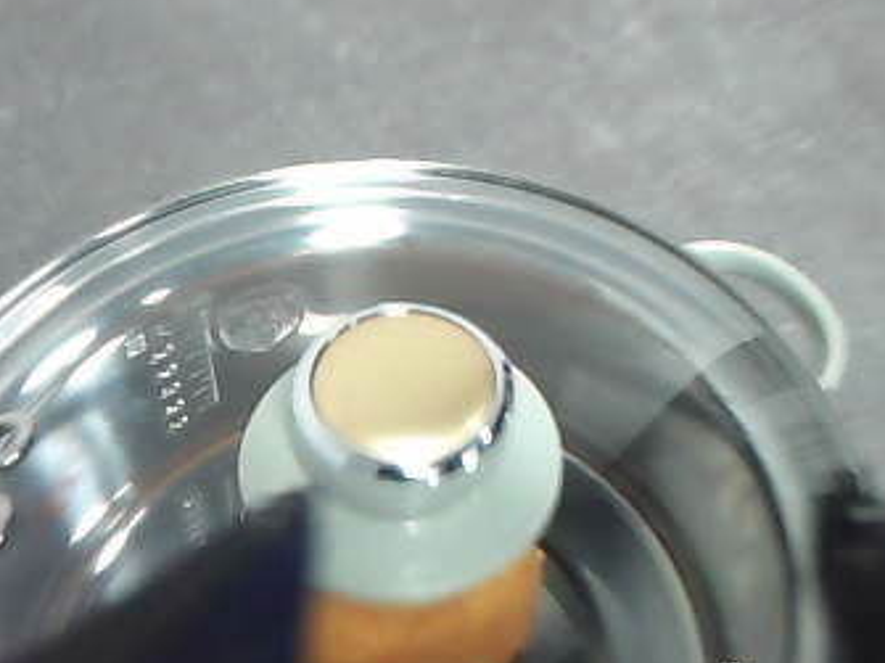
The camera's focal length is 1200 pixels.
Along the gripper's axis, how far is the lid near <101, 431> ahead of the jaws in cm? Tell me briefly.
Approx. 17.4cm.
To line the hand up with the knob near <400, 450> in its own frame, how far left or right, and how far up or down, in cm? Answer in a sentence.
It's 3.3cm to the left and 4.3cm down in the gripper's frame.
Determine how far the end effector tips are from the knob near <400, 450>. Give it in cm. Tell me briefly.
Around 10.9cm to the knob near <400, 450>.
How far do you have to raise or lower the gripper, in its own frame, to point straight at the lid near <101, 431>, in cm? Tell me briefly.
You'd move 8.1cm down.
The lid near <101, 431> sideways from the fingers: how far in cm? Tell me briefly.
Should be 12.5cm to the left.
